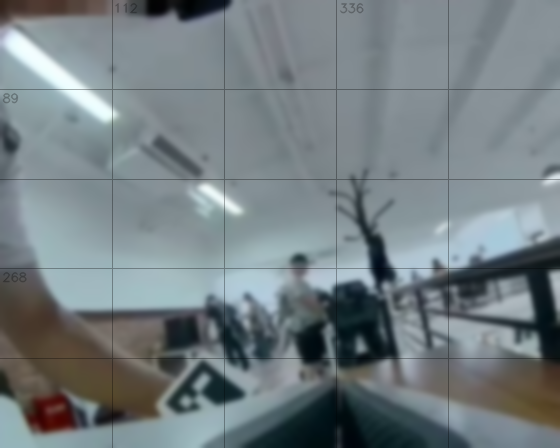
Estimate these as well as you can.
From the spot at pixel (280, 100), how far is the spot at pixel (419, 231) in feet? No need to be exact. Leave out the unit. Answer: 13
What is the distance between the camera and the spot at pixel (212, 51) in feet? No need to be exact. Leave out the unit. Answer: 8
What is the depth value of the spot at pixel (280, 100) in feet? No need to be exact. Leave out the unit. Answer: 10
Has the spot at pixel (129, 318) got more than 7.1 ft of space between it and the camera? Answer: yes
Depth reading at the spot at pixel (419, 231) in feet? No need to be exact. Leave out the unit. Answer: 15
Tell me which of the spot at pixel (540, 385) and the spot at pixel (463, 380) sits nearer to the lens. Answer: spot at pixel (540, 385)
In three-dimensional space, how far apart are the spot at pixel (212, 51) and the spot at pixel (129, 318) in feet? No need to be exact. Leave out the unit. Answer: 13
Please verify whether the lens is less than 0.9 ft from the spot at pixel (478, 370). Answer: no
